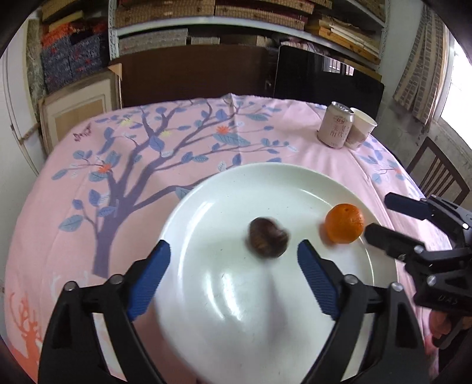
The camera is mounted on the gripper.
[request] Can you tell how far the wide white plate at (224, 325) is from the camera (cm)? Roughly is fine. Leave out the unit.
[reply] 12
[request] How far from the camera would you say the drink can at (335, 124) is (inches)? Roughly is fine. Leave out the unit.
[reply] 12
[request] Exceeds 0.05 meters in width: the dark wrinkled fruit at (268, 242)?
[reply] no
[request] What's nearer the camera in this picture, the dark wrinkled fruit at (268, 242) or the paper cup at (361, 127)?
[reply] dark wrinkled fruit
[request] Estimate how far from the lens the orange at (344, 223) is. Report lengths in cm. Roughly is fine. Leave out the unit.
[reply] 16
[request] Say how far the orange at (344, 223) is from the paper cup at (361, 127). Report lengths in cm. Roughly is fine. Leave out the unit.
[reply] 27
